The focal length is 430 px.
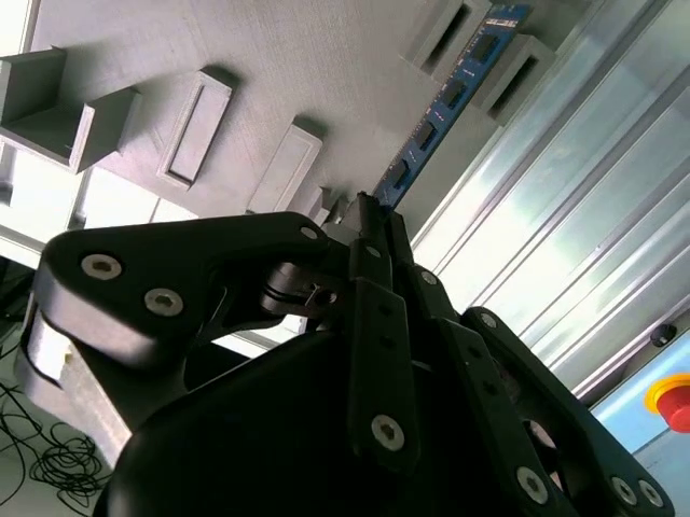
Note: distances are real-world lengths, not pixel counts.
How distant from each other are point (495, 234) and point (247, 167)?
0.480 ft

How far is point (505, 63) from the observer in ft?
0.60

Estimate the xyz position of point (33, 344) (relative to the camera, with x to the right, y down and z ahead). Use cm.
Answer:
(-5.7, 1.6, 7.8)

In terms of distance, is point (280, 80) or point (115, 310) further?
point (280, 80)

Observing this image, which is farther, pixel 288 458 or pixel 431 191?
pixel 431 191

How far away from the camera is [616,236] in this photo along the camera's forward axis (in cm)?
25.3

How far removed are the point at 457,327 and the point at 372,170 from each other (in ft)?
0.45

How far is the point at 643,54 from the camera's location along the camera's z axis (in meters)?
0.20

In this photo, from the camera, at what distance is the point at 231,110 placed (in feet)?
0.68

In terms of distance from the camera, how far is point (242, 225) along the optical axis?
104 millimetres

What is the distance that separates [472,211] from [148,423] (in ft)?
0.71

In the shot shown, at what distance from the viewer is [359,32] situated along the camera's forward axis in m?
0.19

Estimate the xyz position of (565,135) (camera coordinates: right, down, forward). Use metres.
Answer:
(0.116, -0.063, 0.222)

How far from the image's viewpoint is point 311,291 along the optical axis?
0.11 m

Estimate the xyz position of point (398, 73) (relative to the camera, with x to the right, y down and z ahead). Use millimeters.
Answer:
(26, -85, 200)

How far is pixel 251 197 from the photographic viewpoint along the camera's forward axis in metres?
0.23

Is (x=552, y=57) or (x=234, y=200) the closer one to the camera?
(x=552, y=57)

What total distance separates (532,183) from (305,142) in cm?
12.7

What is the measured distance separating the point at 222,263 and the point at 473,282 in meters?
0.21

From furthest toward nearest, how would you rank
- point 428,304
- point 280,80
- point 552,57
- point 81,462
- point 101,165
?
point 81,462
point 101,165
point 280,80
point 552,57
point 428,304

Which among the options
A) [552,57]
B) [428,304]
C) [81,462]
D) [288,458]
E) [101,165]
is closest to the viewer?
[288,458]

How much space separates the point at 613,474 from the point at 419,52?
0.16m

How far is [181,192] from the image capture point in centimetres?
22.9
